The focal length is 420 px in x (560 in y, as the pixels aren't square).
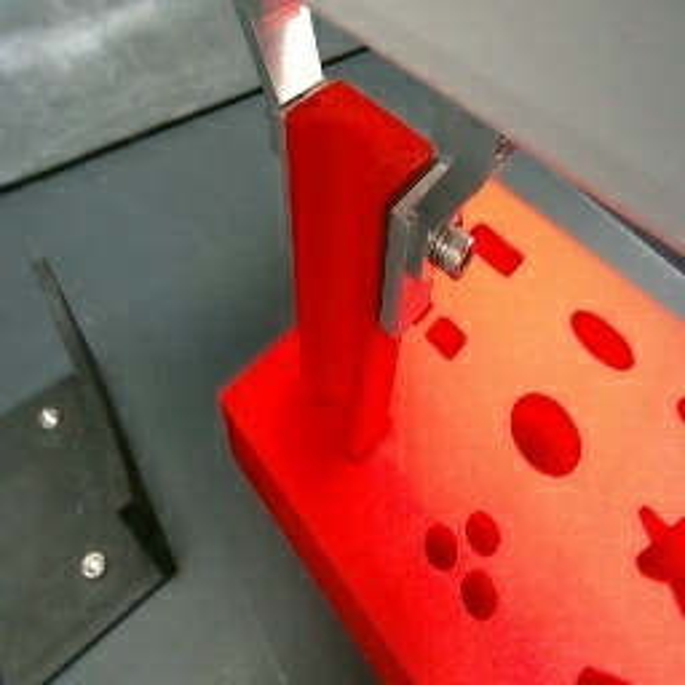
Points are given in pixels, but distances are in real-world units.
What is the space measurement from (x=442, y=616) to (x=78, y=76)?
1.353 feet

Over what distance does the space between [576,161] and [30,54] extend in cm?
42.8

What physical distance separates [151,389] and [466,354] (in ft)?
0.632

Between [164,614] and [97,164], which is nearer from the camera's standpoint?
[164,614]

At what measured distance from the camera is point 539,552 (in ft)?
0.590

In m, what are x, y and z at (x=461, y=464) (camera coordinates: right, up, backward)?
(0.060, -0.043, -0.197)

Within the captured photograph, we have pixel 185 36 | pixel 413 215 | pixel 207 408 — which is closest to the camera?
pixel 413 215

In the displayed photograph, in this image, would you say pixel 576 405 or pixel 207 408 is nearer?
pixel 576 405

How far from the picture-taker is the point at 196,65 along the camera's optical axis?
1.309 feet

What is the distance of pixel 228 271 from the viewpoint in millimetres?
314

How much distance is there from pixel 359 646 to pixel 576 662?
9.2cm

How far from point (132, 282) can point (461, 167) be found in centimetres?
27.0

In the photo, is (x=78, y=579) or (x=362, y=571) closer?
(x=362, y=571)

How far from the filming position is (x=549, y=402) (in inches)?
8.57

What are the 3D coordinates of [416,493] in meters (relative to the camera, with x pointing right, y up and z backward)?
(0.037, -0.051, -0.189)

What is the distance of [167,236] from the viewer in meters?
0.328

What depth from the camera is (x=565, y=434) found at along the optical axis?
8.46 inches

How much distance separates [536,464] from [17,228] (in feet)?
1.280

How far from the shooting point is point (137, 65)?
375 millimetres

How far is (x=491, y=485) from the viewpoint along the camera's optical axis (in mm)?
193

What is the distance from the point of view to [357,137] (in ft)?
0.406

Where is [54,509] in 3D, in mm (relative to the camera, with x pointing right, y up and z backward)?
(-148, -67, -219)

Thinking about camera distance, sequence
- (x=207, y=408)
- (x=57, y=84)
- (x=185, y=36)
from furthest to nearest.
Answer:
(x=185, y=36) > (x=57, y=84) > (x=207, y=408)
